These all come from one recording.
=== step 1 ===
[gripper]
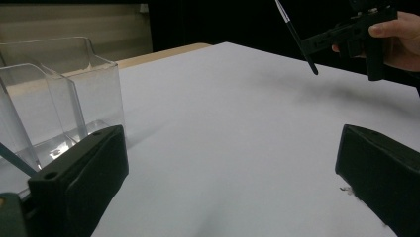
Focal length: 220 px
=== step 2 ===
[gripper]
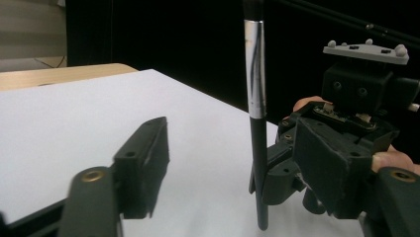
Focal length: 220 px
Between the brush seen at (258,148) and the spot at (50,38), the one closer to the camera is the brush seen at (258,148).
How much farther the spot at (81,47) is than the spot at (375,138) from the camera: 108.2 cm.
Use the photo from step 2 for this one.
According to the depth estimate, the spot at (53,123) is 26.7 cm from the camera.
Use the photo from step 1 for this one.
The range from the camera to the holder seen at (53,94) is 16.3 cm.
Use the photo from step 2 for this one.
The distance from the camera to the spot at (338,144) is 7.8 cm.
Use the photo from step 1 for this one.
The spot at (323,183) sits 21.5 cm from the camera.
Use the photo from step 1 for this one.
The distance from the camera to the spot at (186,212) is 17.3 cm.
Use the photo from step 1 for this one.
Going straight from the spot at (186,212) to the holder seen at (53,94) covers 13.9 cm.
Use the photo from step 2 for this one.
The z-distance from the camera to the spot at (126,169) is 6.5 cm.
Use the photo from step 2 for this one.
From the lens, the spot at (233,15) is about 103.6 cm away.
